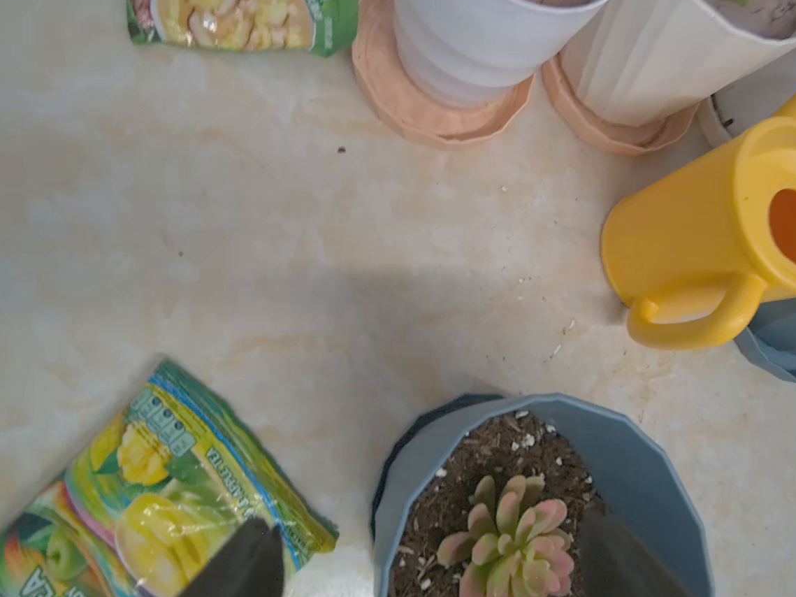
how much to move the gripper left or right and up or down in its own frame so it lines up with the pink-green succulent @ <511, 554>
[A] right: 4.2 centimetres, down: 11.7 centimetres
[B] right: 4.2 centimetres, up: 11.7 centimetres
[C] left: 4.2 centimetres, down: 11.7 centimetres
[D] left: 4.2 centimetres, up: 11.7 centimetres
[A]
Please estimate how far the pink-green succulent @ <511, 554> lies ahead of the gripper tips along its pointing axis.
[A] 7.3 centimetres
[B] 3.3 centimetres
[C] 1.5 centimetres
[A]
